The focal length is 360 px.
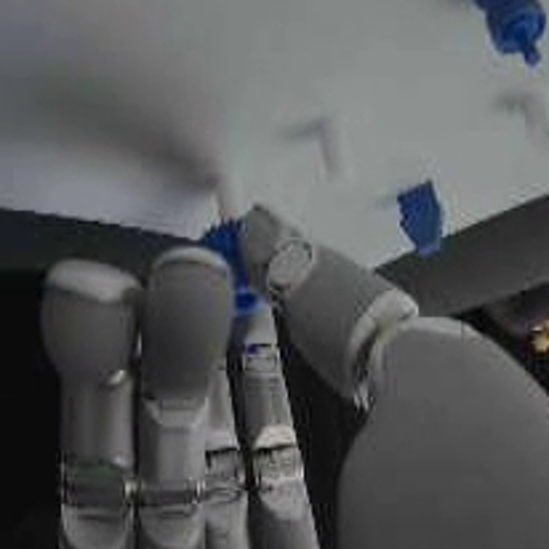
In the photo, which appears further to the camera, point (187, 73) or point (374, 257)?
point (374, 257)

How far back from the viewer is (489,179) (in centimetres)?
16.8

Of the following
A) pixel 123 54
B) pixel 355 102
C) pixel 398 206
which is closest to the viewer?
pixel 123 54

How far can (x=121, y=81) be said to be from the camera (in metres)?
0.087

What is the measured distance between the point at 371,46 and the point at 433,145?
58 mm

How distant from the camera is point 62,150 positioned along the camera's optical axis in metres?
0.099

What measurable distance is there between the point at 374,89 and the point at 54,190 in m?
0.105

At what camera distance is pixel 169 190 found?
13.2cm

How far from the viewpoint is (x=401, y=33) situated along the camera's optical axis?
0.089m

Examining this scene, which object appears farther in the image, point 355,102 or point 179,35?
point 355,102

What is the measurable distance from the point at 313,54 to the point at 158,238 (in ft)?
0.330

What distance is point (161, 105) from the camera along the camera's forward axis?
0.098m

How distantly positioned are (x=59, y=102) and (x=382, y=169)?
0.387 feet

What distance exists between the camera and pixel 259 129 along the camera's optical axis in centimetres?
11.7

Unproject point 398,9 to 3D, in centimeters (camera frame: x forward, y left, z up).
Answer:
(8.3, -2.9, 5.6)

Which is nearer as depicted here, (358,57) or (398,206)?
(358,57)

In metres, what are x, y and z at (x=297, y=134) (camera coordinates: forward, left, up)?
(0.122, -0.007, 0.038)

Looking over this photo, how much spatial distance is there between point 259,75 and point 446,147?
0.277 feet

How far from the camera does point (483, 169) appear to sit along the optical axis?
6.21 inches

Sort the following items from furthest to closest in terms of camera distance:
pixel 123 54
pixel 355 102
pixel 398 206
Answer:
pixel 398 206
pixel 355 102
pixel 123 54

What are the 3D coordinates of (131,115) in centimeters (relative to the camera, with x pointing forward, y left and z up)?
(9.8, 4.0, 3.7)

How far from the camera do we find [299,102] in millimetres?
109

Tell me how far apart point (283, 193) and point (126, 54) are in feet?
0.272
